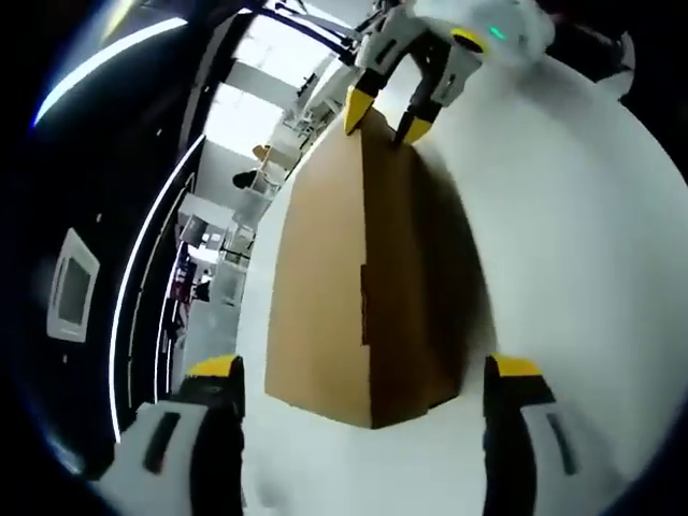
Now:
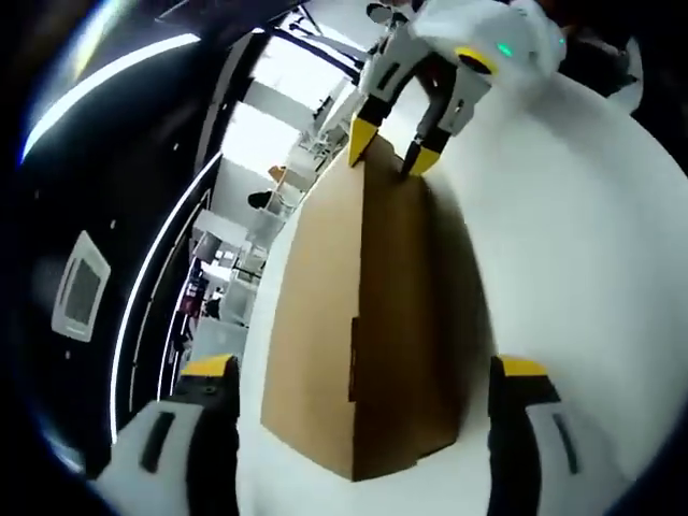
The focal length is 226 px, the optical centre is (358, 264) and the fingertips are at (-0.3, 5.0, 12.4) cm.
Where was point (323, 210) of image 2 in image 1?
[319, 177]
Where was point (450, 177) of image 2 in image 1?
[442, 149]
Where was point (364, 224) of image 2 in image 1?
[365, 189]
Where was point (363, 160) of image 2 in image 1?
[360, 129]
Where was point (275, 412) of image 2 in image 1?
[281, 380]
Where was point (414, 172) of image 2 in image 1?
[407, 140]
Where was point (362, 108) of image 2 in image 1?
[360, 80]
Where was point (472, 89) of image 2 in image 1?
[464, 65]
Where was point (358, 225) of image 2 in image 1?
[359, 189]
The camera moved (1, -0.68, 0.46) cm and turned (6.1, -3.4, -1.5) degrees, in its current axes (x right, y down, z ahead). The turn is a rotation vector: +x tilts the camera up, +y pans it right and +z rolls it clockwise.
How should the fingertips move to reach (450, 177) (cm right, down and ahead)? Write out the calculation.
Match in image 1: (442, 149)
Lens distortion: too large to triangulate
Depth by eye ~ 22.1 cm
Right of the camera ~ 10.2 cm
Down from the camera ~ -9.5 cm
Offset = (right, down, depth) - fingertips = (10.2, -9.5, 22.1) - (-0.3, 5.0, 12.4) = (10.5, -14.5, 9.7) cm
If I closed now, would that point be between the fingertips? no
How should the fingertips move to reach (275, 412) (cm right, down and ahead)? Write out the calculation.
Match in image 1: (281, 380)
Lens distortion: too large to triangulate
Depth by eye ~ 14.8 cm
Right of the camera ~ -6.8 cm
Down from the camera ~ 12.2 cm
Offset = (right, down, depth) - fingertips = (-6.8, 12.2, 14.8) - (-0.3, 5.0, 12.4) = (-6.5, 7.2, 2.4) cm
If I closed now, would that point be between the fingertips? no
